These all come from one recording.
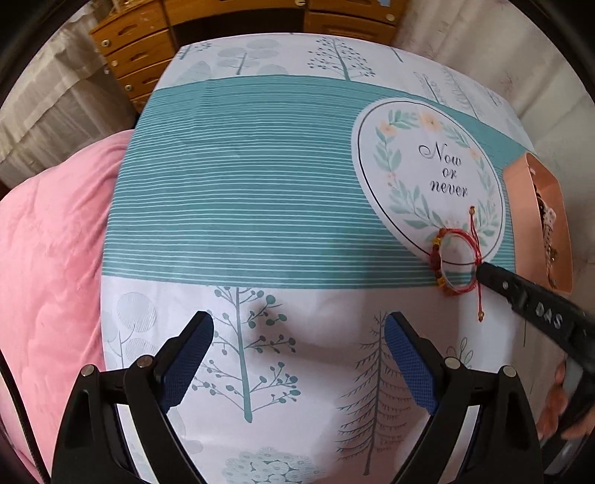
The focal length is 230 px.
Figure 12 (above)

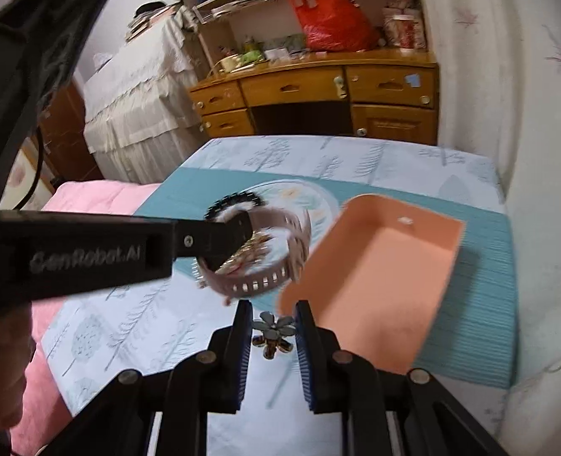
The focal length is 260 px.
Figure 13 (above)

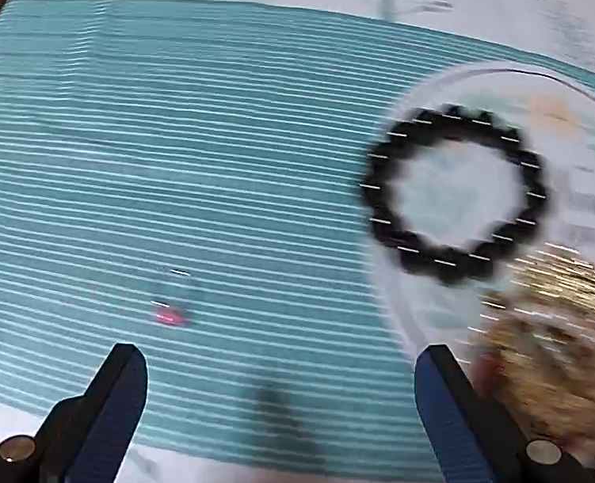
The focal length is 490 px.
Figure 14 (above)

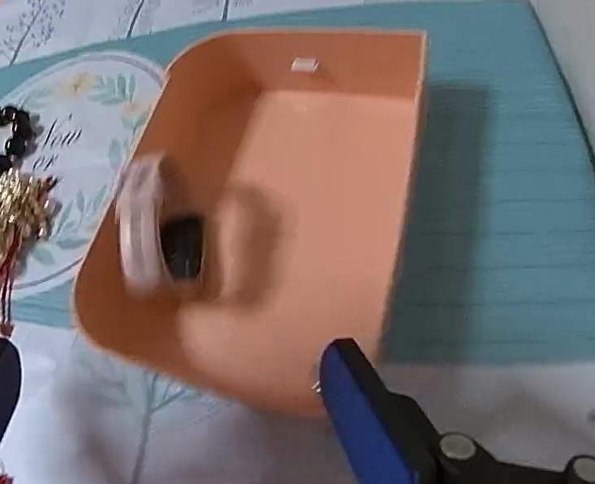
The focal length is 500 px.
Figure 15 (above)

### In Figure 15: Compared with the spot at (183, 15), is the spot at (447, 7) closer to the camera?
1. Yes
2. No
1.

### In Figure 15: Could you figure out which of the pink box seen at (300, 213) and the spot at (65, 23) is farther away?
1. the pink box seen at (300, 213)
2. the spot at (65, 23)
2.

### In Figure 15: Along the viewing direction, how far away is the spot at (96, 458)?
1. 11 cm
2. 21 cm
2.

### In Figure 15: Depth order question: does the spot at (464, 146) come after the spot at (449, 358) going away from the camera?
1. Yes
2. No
1.

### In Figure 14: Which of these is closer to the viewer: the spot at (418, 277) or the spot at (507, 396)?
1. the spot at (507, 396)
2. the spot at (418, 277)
1.

